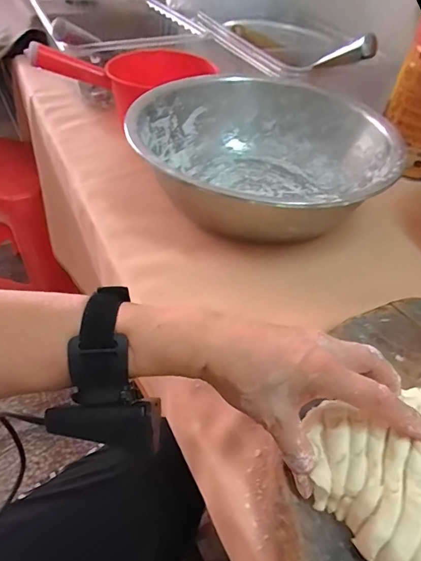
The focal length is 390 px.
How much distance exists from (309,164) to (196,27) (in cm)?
42.5

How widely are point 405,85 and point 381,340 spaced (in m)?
0.437

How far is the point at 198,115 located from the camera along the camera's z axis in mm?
624

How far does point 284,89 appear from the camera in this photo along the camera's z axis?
623mm

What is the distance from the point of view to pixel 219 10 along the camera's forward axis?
3.239 feet

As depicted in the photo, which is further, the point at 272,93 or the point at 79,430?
the point at 272,93

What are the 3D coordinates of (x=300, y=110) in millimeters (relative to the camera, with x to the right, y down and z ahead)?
(145, -272, 638)

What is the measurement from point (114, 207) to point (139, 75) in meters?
0.300

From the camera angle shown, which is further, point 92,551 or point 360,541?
point 92,551

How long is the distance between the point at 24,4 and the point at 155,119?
0.661 meters

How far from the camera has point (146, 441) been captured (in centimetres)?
42.8

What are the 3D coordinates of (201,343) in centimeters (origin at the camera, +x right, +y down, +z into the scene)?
(-0.5, 4.0, 24.6)

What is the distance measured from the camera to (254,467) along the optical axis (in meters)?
0.303

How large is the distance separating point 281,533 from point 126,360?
0.150 m

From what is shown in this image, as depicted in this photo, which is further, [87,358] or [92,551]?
[92,551]

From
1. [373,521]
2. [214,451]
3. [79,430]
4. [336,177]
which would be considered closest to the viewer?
[373,521]

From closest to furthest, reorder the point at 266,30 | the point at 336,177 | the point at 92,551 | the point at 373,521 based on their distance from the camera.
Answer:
the point at 373,521
the point at 92,551
the point at 336,177
the point at 266,30

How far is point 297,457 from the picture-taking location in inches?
9.72

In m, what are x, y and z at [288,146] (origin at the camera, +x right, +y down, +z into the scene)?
(0.129, -0.223, 0.659)

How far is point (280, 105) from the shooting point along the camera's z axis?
0.640 metres

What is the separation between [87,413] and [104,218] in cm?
30.8

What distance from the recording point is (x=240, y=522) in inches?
11.13

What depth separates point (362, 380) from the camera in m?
0.238
